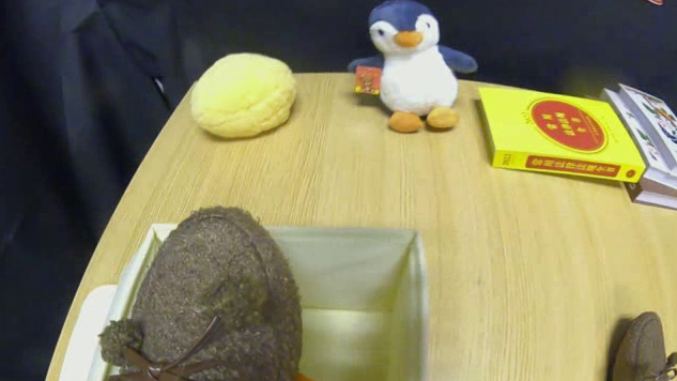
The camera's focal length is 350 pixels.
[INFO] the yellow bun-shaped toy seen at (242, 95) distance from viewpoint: 18.6 inches.
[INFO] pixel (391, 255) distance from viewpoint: 9.4 inches.
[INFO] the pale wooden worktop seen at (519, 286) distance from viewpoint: 14.0 inches.
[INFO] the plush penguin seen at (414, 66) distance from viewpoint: 18.8 inches.
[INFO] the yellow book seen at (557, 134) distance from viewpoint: 17.8 inches.
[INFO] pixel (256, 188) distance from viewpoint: 18.7 inches.
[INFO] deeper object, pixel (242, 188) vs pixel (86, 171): Pixel (86, 171).
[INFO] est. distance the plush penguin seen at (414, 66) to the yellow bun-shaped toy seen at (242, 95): 9.9 inches.
